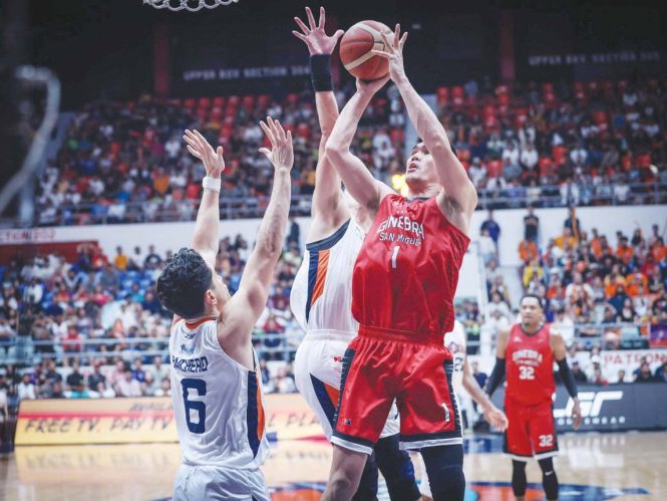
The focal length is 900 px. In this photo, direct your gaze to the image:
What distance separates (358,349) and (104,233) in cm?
1623

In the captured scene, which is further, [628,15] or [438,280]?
[628,15]

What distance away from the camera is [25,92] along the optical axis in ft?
7.02

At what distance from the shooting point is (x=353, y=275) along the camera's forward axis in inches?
176

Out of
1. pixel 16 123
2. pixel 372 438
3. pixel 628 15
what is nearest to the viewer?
pixel 16 123

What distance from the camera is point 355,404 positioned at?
427cm

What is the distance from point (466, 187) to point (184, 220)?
15889 millimetres

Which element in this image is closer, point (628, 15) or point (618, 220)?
point (618, 220)

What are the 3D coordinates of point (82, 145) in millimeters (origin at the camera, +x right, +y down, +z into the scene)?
(-6425, -2698, 23050)

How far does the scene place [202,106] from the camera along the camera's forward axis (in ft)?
78.8

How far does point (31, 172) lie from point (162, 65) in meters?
23.7

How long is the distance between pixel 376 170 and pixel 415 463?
11865 mm

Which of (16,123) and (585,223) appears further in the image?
(585,223)

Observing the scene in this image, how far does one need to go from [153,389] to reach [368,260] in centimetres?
1149

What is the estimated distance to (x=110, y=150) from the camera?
907 inches

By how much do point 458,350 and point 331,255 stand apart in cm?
368

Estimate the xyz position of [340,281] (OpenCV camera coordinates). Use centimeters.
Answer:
(4, 18, 510)

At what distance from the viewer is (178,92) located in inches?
986

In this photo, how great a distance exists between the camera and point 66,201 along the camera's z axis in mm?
21097

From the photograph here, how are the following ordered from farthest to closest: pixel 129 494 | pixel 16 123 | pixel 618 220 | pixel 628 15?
1. pixel 628 15
2. pixel 618 220
3. pixel 129 494
4. pixel 16 123

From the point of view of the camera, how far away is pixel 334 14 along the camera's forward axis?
19297mm

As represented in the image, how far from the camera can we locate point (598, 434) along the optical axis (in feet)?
45.4

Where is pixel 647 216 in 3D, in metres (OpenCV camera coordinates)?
(6.62, -0.72, 18.97)
